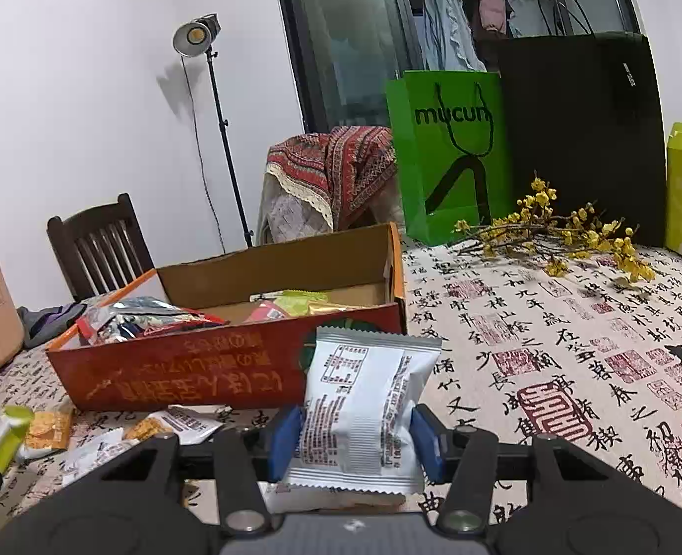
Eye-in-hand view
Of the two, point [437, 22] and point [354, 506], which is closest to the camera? Point [354, 506] is closer.
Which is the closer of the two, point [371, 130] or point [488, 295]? Pretty sure it's point [488, 295].
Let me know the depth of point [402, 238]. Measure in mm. It's 626 millimeters away.
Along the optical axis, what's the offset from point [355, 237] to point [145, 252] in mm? Point [145, 252] is farther by 761 millimeters.
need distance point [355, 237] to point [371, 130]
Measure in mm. The distance is about 860 millimeters.
